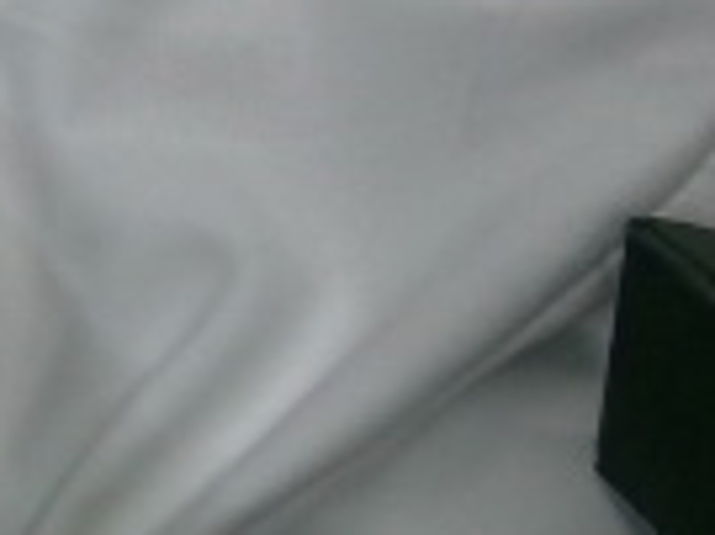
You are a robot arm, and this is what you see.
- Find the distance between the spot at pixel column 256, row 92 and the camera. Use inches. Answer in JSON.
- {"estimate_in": 4}
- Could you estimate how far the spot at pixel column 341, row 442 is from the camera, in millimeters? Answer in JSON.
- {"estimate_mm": 88}
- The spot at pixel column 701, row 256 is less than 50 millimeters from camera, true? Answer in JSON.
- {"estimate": false}
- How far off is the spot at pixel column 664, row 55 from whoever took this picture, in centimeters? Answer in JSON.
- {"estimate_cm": 10}
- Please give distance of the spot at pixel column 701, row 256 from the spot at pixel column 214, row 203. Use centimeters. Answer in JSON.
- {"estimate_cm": 4}
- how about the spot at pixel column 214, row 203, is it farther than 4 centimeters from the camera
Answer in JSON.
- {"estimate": true}
